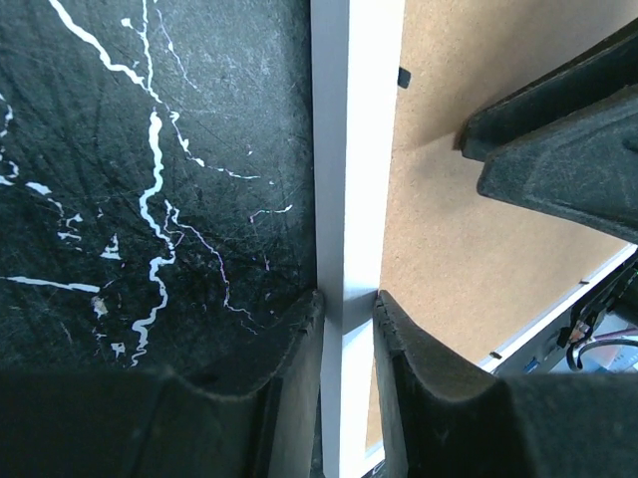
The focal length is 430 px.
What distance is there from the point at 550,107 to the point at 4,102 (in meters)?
0.131

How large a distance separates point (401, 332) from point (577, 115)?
69 mm

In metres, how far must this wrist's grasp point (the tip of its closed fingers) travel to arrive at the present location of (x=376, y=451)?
0.144

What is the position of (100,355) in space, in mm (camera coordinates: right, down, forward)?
(-54, 29, 111)

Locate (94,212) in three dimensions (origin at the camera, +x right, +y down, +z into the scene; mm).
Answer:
(-46, -5, 93)

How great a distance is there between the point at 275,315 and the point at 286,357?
0.190 ft

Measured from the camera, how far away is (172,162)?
3.83 inches

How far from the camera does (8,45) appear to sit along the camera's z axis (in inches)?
2.83

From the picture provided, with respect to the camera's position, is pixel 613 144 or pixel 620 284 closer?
pixel 613 144

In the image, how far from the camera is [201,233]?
111 millimetres

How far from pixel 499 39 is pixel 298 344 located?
108mm

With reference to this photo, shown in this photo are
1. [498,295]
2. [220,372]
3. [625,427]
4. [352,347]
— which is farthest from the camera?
[498,295]

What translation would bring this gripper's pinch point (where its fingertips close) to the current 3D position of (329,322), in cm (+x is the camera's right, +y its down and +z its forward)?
(-0.5, 1.0, 0.1)

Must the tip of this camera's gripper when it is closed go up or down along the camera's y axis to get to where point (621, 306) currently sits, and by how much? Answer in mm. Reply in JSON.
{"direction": "down", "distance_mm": 53}

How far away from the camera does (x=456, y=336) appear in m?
0.231

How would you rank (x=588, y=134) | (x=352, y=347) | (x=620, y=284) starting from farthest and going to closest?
(x=620, y=284)
(x=352, y=347)
(x=588, y=134)

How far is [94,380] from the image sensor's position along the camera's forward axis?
0.034 meters

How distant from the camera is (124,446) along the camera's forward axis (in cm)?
3.1

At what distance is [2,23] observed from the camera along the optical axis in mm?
70

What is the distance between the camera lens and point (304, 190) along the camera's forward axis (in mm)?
124

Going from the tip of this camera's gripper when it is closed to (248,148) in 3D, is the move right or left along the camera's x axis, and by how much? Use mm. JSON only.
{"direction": "left", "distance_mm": 26}

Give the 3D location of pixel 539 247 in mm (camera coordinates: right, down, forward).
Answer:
(128, 5, 239)

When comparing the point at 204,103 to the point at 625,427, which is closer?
the point at 625,427

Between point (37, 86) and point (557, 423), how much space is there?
0.294 ft

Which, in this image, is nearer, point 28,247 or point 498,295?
point 28,247

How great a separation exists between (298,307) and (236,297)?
20mm

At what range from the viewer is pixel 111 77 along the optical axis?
82 mm
